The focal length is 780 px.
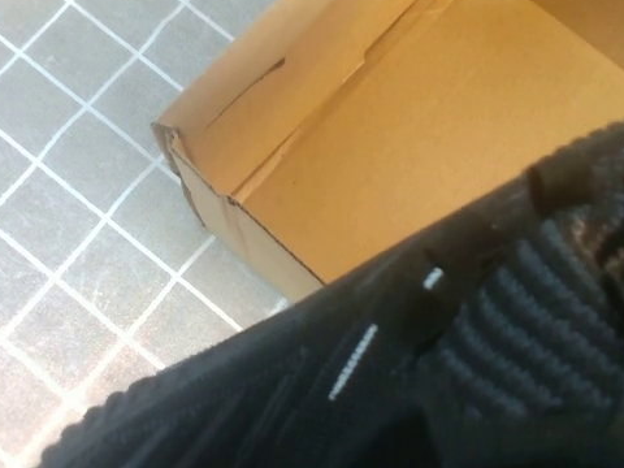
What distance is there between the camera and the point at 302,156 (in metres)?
0.401

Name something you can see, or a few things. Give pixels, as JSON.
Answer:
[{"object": "mesh", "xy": [490, 369]}]

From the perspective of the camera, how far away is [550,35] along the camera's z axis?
415 mm

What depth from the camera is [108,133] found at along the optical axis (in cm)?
40.7

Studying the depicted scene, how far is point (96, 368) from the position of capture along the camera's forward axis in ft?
1.237

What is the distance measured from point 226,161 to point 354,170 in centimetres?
7.9

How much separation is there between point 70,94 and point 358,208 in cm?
16.3

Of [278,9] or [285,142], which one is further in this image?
[285,142]

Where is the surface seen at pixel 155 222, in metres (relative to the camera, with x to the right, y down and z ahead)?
(-0.080, -0.006, 0.395)

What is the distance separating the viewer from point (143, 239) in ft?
1.289

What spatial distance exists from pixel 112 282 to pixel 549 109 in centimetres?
23.7

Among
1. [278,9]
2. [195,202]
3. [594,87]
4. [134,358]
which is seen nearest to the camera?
[278,9]

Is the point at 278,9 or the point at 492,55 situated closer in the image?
the point at 278,9

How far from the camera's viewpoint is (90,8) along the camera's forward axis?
425mm

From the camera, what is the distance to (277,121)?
0.363 m

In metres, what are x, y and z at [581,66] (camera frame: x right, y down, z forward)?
(0.137, -0.085, 0.411)

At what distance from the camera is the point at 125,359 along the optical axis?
1.241ft
